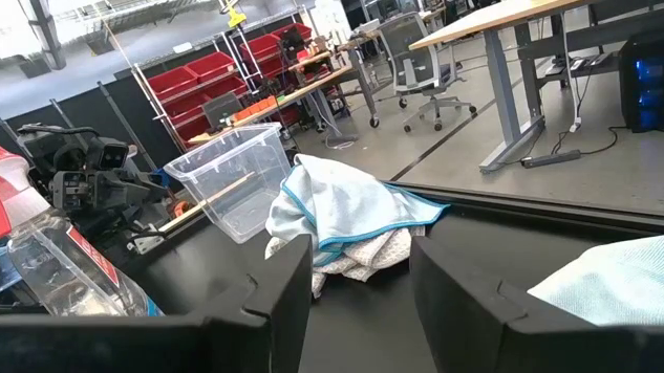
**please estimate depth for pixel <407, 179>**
2533 mm.

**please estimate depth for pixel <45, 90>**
4028 mm.

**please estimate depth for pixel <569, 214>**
326 mm.

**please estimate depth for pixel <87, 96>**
4048 mm.

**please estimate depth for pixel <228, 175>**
538 mm.

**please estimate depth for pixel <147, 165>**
4359 mm.

